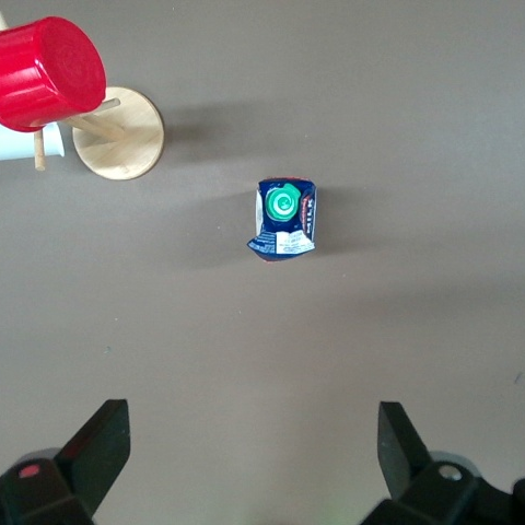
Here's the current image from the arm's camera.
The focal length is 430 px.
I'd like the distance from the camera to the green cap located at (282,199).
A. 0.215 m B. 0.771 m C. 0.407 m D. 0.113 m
C
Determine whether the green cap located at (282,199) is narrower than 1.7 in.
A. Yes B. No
A
